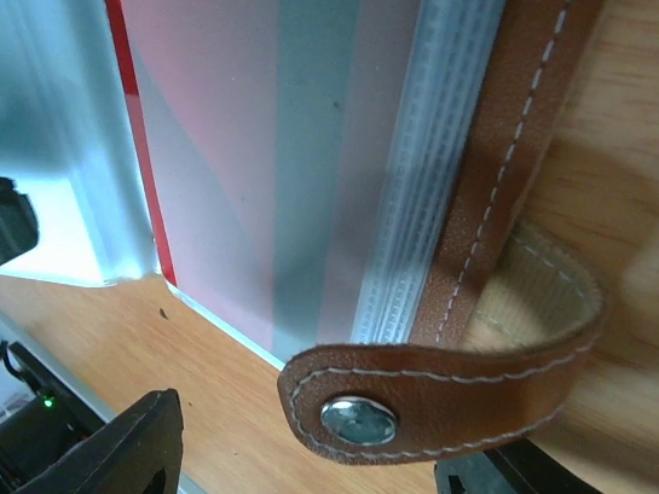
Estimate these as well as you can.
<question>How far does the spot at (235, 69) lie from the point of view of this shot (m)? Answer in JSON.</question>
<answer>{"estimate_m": 0.070}</answer>
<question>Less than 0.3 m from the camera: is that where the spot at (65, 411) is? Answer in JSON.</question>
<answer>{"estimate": false}</answer>
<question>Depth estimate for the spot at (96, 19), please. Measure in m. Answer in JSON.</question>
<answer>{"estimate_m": 0.082}</answer>
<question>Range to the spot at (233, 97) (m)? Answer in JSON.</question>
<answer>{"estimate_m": 0.073}</answer>
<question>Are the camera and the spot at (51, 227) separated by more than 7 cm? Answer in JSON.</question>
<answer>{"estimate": true}</answer>
